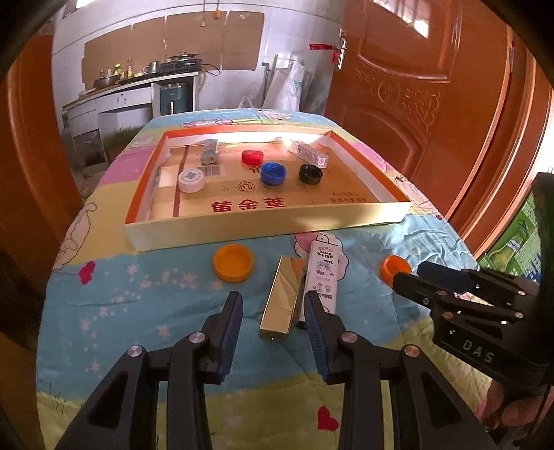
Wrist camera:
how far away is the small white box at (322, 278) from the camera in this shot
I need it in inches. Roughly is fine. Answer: 6 inches
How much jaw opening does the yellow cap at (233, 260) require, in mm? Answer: 30 millimeters
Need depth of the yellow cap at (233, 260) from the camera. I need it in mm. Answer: 160 millimeters
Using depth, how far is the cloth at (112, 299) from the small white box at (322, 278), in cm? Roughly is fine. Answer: 17 centimeters
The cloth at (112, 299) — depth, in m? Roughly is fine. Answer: 0.12 meters
